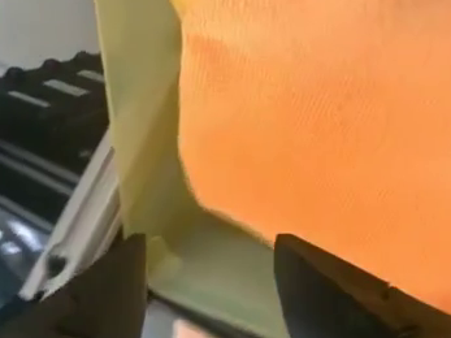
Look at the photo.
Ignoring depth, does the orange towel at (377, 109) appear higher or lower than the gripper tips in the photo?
higher
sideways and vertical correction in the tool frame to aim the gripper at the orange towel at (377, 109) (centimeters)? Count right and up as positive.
(7, 2)
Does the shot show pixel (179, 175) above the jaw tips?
yes
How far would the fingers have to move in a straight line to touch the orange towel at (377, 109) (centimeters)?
10
